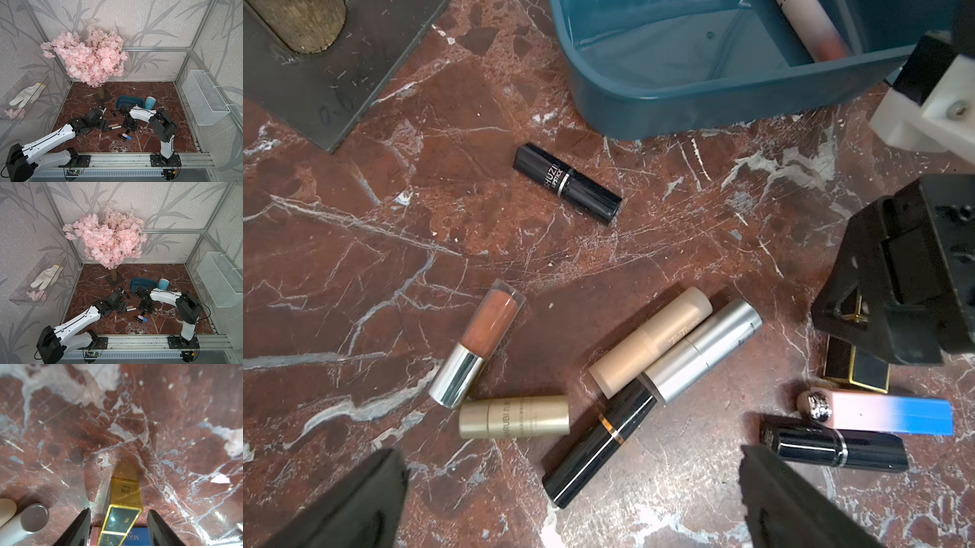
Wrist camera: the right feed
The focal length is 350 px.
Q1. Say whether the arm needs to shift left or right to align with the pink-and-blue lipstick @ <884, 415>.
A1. right

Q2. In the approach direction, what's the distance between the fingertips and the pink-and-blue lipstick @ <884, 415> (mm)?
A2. 80

